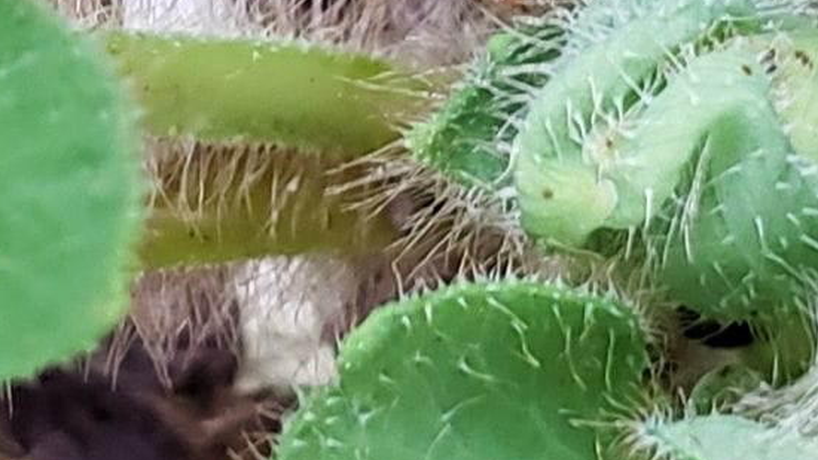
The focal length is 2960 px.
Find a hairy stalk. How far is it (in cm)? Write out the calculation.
Location: (269, 93)
Edges: (121, 70), (430, 106)
Size in pixels = sqrt((430 - 121)^2 + (106 - 70)^2) = 311 px
True size ≈ 1.1 cm
Depth = focal length * true size / size in pixels = 2960 * 1.1 / 311 = 10.5 cm
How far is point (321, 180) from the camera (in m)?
0.106
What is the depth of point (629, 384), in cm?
9.4
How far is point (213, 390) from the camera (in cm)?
11.7
